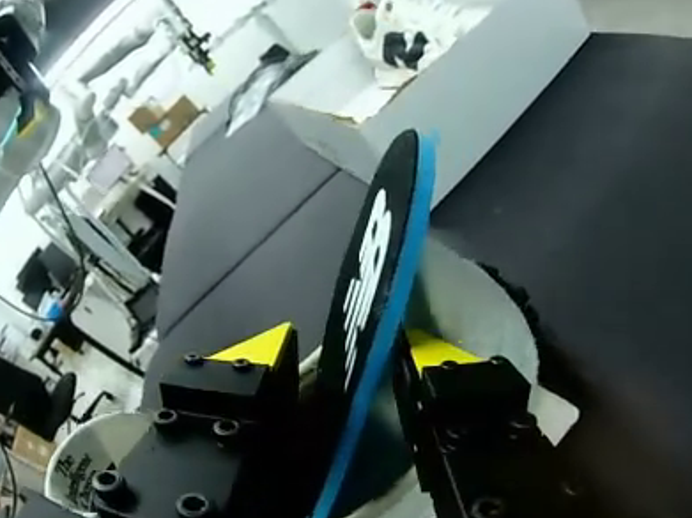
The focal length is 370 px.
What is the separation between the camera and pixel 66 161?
134.9 cm

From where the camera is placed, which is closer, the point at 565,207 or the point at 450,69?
the point at 565,207

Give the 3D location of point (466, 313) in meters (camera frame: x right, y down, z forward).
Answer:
(0.039, 0.019, 0.119)

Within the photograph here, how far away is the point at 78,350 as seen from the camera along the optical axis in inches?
140.42

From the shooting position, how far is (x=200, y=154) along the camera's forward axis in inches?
52.15

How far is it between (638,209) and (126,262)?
2.21 m

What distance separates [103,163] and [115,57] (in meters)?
3.31

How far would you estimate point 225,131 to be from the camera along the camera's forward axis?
126.1 centimetres

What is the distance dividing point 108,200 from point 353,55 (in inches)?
171.15

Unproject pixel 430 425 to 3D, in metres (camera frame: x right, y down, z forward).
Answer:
(0.018, 0.038, 0.077)

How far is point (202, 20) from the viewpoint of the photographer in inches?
139.55

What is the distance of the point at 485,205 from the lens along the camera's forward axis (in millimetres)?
268

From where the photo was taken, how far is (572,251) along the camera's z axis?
7.74 inches

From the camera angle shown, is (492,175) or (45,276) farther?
(45,276)

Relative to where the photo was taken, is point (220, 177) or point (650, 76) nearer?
point (650, 76)

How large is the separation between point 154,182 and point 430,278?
462.7 centimetres

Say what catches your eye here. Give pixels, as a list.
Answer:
- insole [376, 251]

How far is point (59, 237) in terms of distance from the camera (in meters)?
1.67
